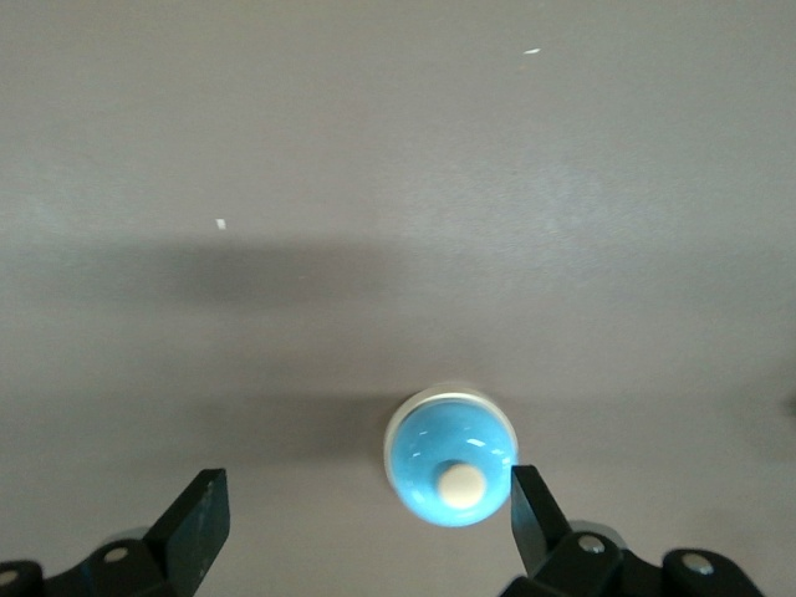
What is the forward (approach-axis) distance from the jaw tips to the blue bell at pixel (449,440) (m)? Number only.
0.044
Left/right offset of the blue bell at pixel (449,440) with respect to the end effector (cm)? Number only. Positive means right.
3.2
